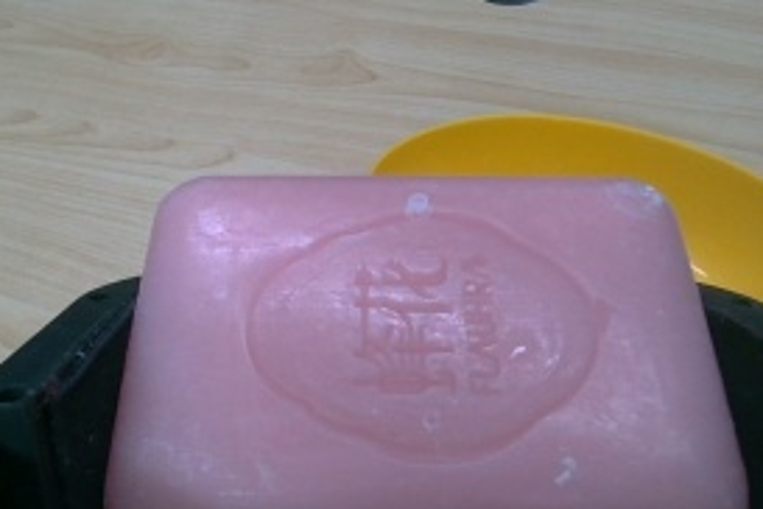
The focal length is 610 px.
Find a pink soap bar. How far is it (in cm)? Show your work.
Pixel: (426, 373)
Endpoints: (127, 370), (714, 370)
Size in the image = 714 − 127 = 587 px
True size ≈ 7.0 cm
Distance from the camera = focal length × true size ÷ size in the image = 610 × 7.0 ÷ 587 = 7.3 cm
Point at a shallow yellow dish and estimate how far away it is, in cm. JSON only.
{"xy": [733, 216], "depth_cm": 17.1}
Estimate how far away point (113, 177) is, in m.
0.276
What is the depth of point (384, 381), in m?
0.070
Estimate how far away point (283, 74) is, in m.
0.297
